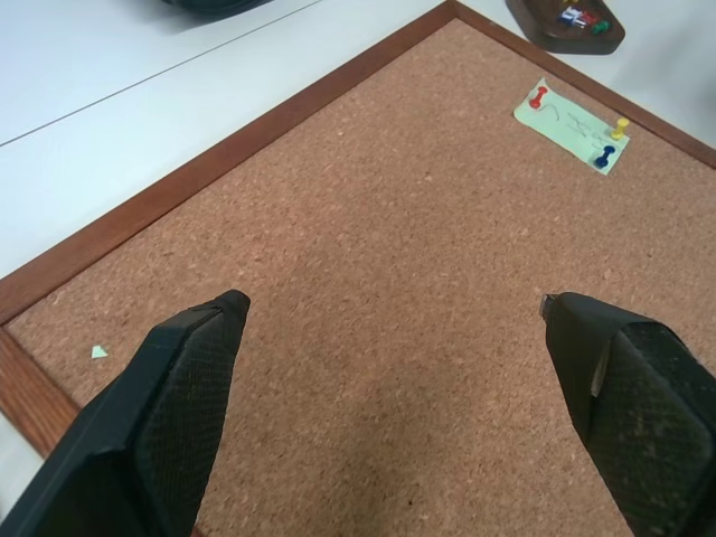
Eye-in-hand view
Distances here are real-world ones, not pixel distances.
Q: Kindly provide the distance between the spot at column 25, row 359 and the spot at column 622, row 176. Use a full sentence.
A: distance from the spot at column 25, row 359 to the spot at column 622, row 176 is roughly 332mm
Q: I need to know: is the spot at column 622, row 176 over 400mm from the camera?
A: No
Q: Can you see whether the spot at column 69, row 130 or the spot at column 25, row 359 is farther from the camera? Use a full sentence.
A: Between the spot at column 69, row 130 and the spot at column 25, row 359, the greater distance from the camera belongs to the spot at column 69, row 130.
Q: Is the spot at column 134, row 294 further away from the camera than the spot at column 651, row 191?
A: No
Q: i need the depth for the spot at column 271, row 368
Use a full sentence.
A: Seen from the camera, the spot at column 271, row 368 lies at a depth of 182mm.
Q: Tell me how far into the scene the spot at column 512, row 145 sits, measured from the camera. Use a full sentence.
A: The spot at column 512, row 145 lies at roughly 277mm from the camera.
